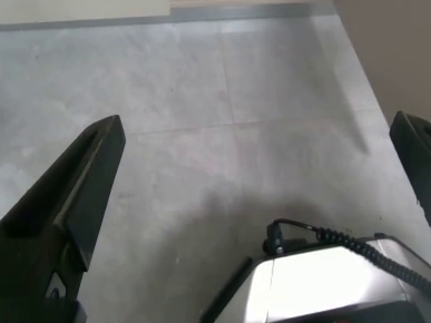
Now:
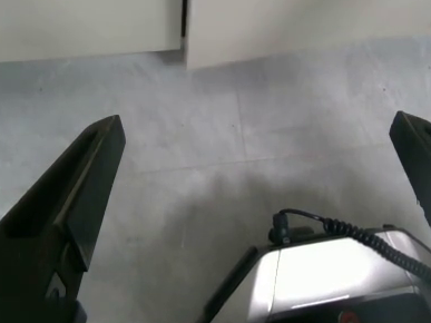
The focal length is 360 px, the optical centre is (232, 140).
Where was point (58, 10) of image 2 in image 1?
out of view
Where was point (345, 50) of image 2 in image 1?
[325, 22]
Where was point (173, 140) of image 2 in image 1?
[163, 104]
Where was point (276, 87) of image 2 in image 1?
[261, 55]
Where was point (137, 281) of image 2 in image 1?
[130, 236]
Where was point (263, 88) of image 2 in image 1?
[248, 56]
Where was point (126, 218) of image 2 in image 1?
[119, 177]
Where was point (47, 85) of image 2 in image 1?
[43, 51]
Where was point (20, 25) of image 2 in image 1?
out of view
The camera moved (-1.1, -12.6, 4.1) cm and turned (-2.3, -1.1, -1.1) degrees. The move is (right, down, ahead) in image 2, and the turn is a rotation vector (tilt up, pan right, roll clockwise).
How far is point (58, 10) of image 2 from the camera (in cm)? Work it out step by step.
Same point in image 1: out of view, so can't triangulate
Estimated depth ≈ 53.9 cm
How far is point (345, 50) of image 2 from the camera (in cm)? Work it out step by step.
Same point in image 1: (325, 22)
Lens distortion: small
Corrected for the turn = (325, 22) rotated by (2.3, 1.1, 1.1) degrees = (336, 7)
Disparity in y = 7 − 50 = -43 px
Pixels from centre = 7 − 140 = -133 px
Depth = (focal length × move down − pixels from centre × move ahead) / disparity = (360 × (-12.6) − (-133) × 4.1) / (-43) = (-4536 − (-545.3)) / (-43) = -3990.7 / (-43) = 92.8 cm
